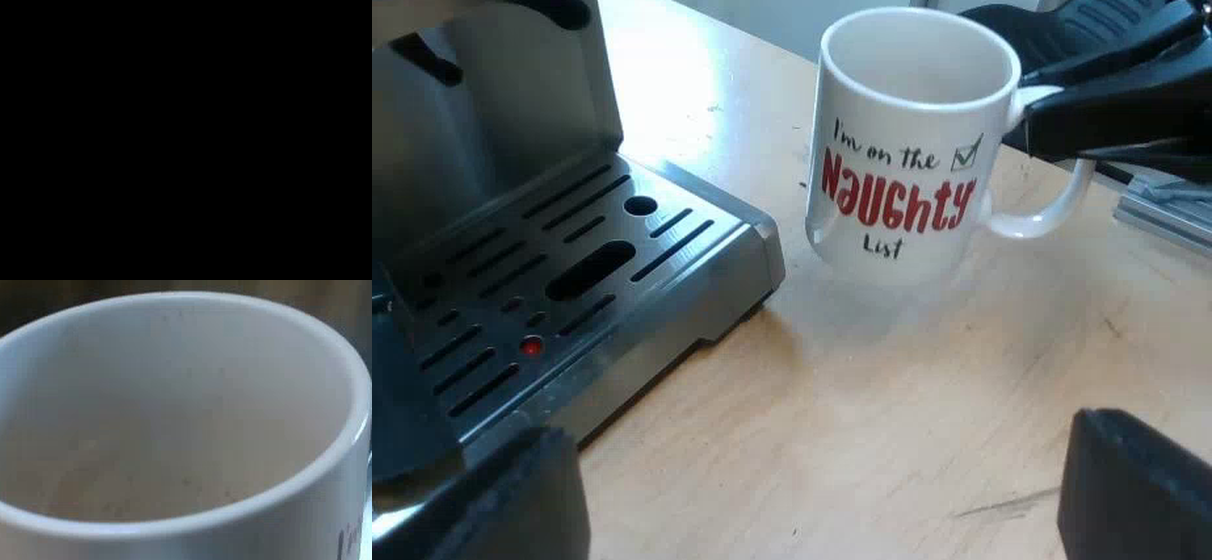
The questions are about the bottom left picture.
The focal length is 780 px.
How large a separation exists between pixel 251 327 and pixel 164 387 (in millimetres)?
27

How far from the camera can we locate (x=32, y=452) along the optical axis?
181 mm

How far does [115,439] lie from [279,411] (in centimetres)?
4.5

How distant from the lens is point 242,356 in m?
0.180

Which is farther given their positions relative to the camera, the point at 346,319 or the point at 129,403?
the point at 346,319

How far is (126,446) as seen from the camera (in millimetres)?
198

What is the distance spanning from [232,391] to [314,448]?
0.028 meters

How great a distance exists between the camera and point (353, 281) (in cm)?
34.4

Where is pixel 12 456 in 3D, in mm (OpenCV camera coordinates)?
(-39, 8, 174)

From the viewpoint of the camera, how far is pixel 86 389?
18.7 cm

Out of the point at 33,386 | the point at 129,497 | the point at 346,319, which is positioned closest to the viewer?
the point at 33,386

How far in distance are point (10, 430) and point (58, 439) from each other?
16mm

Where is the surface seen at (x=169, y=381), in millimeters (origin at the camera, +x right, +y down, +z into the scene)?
(-4, -9, 189)

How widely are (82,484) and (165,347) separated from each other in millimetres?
40

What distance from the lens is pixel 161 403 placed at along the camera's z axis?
0.192m

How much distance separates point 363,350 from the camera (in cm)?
36.0

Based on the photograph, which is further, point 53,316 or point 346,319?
point 346,319

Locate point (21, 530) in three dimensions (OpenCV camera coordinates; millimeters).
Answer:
(-27, 18, 126)

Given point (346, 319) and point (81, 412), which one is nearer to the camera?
point (81, 412)

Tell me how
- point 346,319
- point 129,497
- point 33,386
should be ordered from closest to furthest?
point 33,386 → point 129,497 → point 346,319

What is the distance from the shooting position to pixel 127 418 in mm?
194

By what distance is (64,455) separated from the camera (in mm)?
190

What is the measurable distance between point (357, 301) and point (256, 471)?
7.28 inches
